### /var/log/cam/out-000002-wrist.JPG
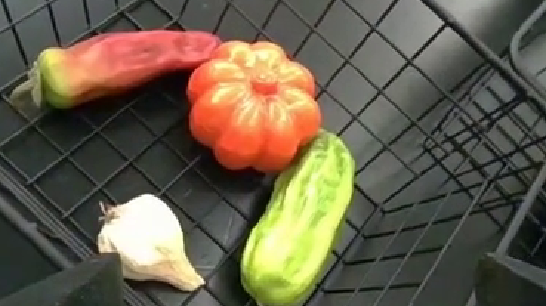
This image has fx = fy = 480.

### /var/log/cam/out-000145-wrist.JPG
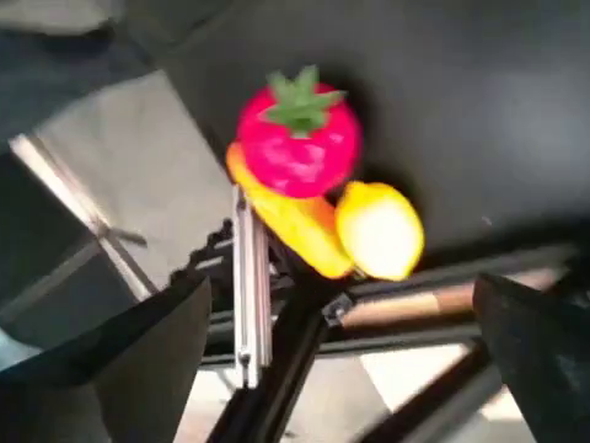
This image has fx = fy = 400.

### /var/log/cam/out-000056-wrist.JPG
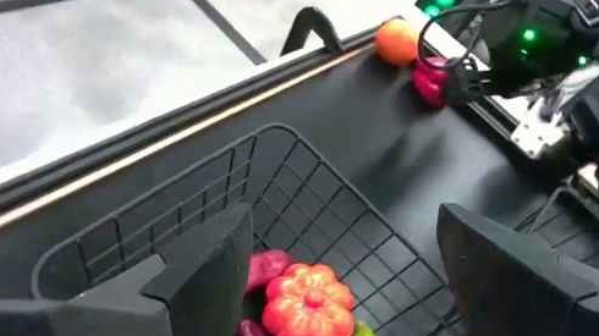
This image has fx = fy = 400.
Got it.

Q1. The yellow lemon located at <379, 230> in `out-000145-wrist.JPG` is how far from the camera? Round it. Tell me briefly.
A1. Roughly 0.25 meters.

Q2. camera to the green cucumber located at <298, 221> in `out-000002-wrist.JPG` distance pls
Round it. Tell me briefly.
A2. 0.26 meters, roughly.

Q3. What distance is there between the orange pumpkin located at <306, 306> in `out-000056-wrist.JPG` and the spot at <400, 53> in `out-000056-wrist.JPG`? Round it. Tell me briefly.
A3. My estimate is 0.46 meters.

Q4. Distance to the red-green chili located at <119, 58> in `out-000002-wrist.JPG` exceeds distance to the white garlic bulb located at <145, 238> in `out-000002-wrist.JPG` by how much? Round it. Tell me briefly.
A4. The red-green chili located at <119, 58> in `out-000002-wrist.JPG` is farther by 0.04 meters.

